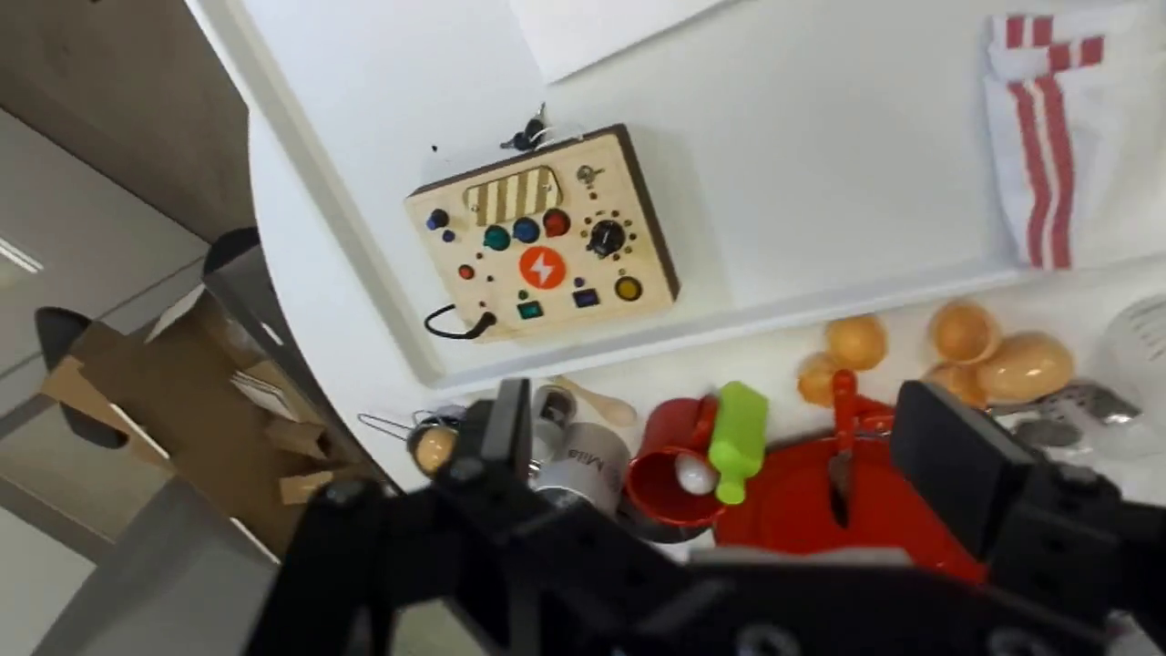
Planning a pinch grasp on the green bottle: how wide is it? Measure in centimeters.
The green bottle has a width of 4.5 centimetres.
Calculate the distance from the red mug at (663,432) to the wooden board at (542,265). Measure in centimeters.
The real-world distance between the red mug and the wooden board is approximately 17.9 centimetres.
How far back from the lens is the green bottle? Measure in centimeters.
From the viewpoint of this photo, the green bottle is 54.2 centimetres away.
